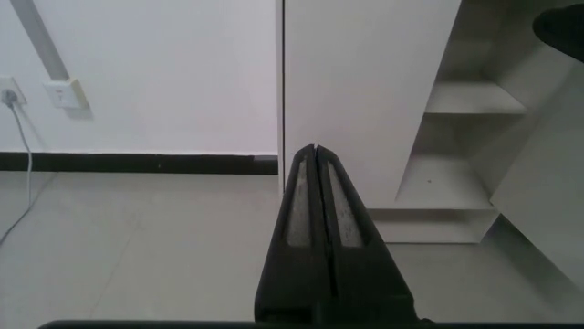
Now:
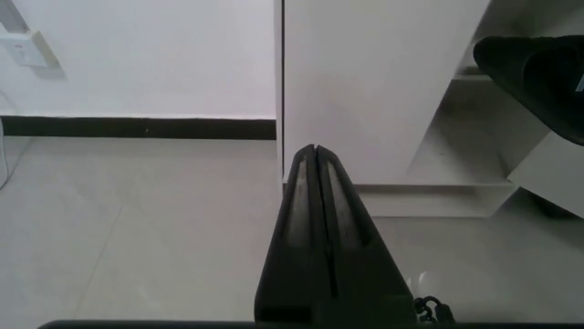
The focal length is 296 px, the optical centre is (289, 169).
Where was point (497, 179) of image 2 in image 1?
[481, 203]
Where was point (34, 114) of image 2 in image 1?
[59, 151]
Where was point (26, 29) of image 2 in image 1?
[67, 78]
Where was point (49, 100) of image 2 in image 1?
[75, 138]
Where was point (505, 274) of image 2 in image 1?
[500, 295]
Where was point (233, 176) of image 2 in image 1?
[238, 206]
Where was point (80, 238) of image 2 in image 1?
[93, 263]
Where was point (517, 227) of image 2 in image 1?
[508, 251]
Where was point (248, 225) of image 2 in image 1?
[252, 250]
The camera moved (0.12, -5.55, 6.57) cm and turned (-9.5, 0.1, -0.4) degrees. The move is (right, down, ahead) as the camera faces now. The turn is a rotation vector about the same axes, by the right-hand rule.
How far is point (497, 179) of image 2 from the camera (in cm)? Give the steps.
Match in image 1: (481, 203)
Lens distortion: small
With the camera's turn undone = (481, 203) rotated by (9.5, -0.1, 0.4) degrees = (479, 155)
Parallax in y = 155 - 179 = -24 px
Pixels from centre = 155 - 169 = -14 px
Depth = (focal length · move down - pixels from centre · move ahead) / parallax = (296 · (-5.55) - (-14) · 6.57) / (-24) = (-1642.8 - (-91.98)) / (-24) = -1550.82 / (-24) = 64.6 cm
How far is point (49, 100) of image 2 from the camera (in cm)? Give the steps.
Match in image 1: (75, 138)
Lens distortion: small
With the camera's turn undone = (75, 138) rotated by (9.5, -0.1, 0.4) degrees = (68, 85)
Parallax in x = 68 - 49 = 19 px
Pixels from centre = 68 - 289 = -221 px
Depth = (focal length · move right - pixels from centre · move ahead) / parallax = (296 · 0.12 - (-221) · 6.57) / 19 = (35.52 - (-1451.97)) / 19 = 1487.49 / 19 = 78.3 cm
